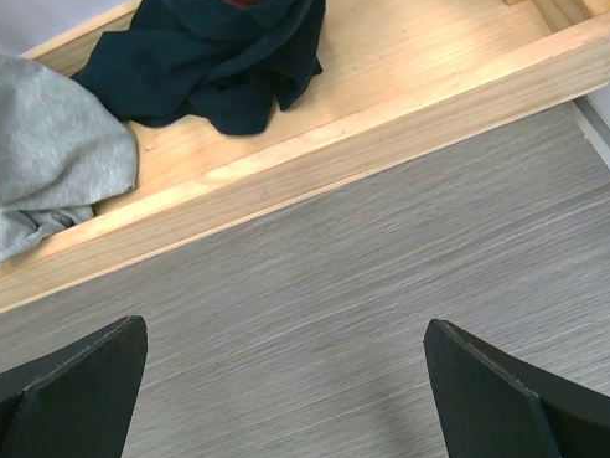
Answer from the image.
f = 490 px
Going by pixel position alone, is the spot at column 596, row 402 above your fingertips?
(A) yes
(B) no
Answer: (B)
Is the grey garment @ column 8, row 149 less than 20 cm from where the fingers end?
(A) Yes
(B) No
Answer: (B)
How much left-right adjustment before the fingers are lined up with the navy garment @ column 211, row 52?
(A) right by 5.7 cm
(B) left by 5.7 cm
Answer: (B)
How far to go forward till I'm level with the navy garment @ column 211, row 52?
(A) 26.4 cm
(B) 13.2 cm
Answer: (A)
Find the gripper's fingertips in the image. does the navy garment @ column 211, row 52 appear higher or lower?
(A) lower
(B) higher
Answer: (B)
